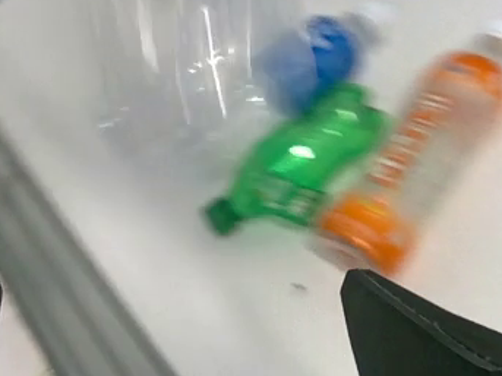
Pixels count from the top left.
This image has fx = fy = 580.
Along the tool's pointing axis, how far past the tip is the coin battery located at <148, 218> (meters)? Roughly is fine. Not in frame.
